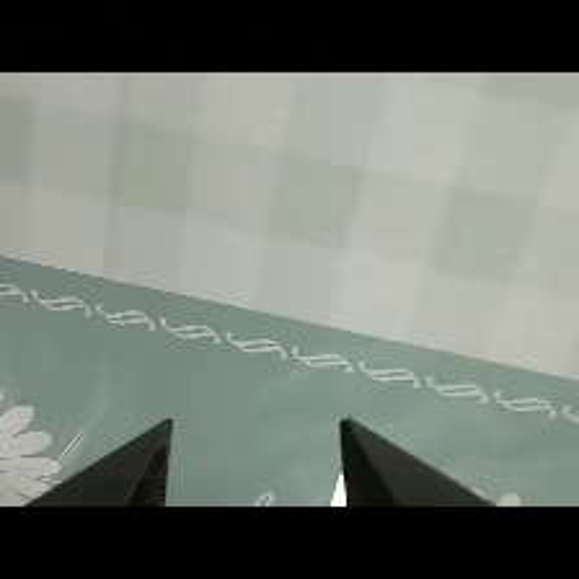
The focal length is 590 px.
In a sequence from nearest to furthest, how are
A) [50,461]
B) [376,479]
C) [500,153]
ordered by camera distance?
[376,479] → [500,153] → [50,461]

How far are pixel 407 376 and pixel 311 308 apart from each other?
2.43 inches

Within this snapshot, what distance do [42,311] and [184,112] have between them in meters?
0.136

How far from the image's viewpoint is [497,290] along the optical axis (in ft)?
0.943

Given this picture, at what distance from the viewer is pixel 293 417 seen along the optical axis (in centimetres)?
33.0

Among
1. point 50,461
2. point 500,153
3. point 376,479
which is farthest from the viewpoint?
point 50,461

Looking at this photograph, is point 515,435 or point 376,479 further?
point 515,435

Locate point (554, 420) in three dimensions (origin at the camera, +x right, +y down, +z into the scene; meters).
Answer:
(0.156, 0.050, 0.306)

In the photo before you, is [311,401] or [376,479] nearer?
[376,479]

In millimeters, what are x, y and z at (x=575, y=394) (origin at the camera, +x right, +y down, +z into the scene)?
(163, 36, 299)

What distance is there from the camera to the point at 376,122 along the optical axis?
0.266m

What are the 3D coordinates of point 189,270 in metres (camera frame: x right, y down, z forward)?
(-0.032, -0.027, 0.307)

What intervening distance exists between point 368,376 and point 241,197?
114 millimetres

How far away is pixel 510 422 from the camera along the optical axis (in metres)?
0.310

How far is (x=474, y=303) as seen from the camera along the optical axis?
0.292 m

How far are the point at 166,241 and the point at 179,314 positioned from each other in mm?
40

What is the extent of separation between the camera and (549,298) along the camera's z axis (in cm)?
28.5

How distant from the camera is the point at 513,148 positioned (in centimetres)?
26.2

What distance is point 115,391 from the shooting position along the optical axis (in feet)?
1.125

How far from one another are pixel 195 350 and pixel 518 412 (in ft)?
0.566

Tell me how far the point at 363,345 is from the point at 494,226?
0.085 meters

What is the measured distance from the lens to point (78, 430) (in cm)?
35.6
